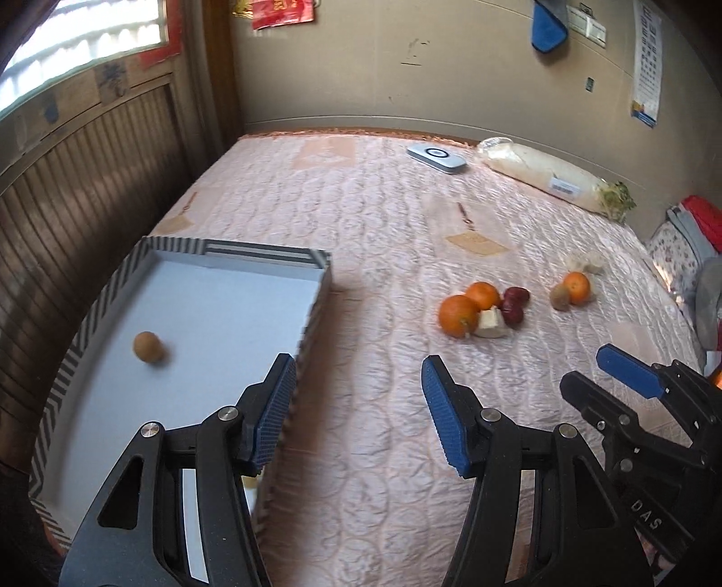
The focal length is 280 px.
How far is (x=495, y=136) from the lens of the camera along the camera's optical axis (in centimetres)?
63.7

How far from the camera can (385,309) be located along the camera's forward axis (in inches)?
9.08

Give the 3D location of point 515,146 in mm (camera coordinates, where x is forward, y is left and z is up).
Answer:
(365, -268, 250)

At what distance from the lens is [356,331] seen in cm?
21.7

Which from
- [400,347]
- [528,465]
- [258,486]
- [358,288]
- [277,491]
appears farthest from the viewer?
[358,288]

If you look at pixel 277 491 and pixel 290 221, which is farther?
pixel 290 221

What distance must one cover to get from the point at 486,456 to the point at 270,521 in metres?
0.147

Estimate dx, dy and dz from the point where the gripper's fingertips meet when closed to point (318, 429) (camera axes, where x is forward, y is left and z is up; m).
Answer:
(0.038, 0.025, -0.054)

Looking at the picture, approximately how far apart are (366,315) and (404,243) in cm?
10.1

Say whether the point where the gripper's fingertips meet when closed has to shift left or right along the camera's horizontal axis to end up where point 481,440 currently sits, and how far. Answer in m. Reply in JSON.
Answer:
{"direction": "right", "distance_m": 0.038}

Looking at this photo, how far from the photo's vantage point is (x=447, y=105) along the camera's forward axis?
59.5 centimetres

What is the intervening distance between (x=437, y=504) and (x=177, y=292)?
0.940 ft

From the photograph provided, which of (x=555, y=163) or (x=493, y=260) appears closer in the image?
(x=493, y=260)

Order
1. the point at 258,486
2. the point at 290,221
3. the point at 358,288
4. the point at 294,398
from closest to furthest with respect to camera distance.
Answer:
the point at 258,486 → the point at 294,398 → the point at 358,288 → the point at 290,221

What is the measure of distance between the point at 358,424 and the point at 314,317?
3.16 inches

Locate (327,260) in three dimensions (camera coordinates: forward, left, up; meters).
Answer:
(0.212, 0.023, 0.027)

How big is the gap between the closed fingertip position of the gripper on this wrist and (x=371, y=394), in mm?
65

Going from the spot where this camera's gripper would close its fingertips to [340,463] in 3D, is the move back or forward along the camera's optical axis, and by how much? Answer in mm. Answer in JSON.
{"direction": "forward", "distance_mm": 23}

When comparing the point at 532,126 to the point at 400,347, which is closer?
the point at 400,347

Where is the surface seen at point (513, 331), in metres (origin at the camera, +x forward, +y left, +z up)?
(0.217, -0.138, -0.032)

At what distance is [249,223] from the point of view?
30.9 centimetres

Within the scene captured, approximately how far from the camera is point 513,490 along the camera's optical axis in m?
0.046

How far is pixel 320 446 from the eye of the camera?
160mm

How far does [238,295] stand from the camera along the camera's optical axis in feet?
0.773

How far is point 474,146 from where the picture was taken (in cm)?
49.0

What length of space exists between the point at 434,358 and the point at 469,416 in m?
0.039

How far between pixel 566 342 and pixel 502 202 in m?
0.233
